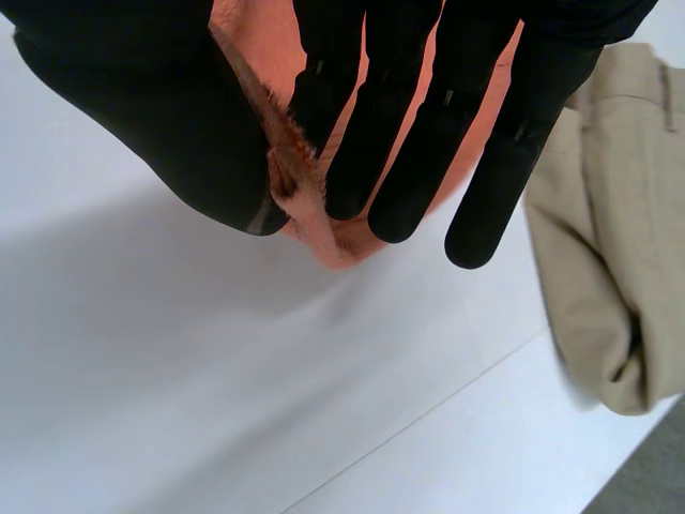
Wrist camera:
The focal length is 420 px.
Q1. Estimate the distance that separates point (613, 157) and point (110, 330).
A) 31.5 centimeters
B) 15.7 centimeters
A1. A) 31.5 centimeters

Q2. Please tell me the depth of point (80, 441) as seen from the camera.
A) 18.8 centimeters
B) 34.6 centimeters
C) 10.2 centimeters
A2. A) 18.8 centimeters

Q3. Is distance camera to point (613, 157) smaller than 15 centimeters?
A) No
B) Yes
A3. A) No

